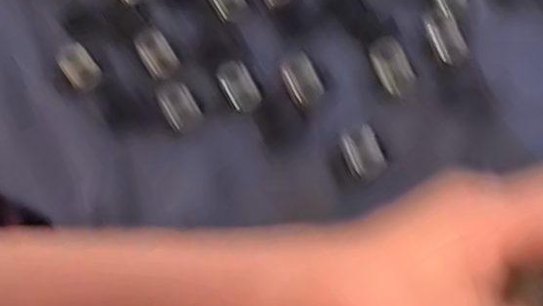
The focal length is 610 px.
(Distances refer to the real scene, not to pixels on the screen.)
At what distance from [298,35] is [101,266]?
0.738ft

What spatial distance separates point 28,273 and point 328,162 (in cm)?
19.3

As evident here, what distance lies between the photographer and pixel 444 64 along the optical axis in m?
0.416

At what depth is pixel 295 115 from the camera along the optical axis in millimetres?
400

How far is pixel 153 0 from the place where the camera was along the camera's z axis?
17.00 inches

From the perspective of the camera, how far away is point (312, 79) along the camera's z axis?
0.404 meters

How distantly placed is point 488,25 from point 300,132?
0.148m

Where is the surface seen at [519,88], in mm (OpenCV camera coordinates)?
(158, -41, 409)

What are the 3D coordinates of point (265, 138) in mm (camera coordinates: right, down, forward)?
(-5, -9, 395)

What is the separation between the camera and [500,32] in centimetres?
42.2

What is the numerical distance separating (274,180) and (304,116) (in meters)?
0.046

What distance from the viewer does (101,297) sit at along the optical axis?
0.284m

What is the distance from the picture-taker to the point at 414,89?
1.331ft

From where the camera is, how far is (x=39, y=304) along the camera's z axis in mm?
279

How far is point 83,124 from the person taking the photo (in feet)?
1.389

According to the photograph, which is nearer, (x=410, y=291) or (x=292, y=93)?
(x=410, y=291)

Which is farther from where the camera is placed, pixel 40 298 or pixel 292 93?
pixel 292 93

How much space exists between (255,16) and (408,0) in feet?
0.345

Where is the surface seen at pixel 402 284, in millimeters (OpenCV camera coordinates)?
(57, 59, 275)

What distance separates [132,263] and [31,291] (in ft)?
0.162

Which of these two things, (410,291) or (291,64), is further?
(291,64)
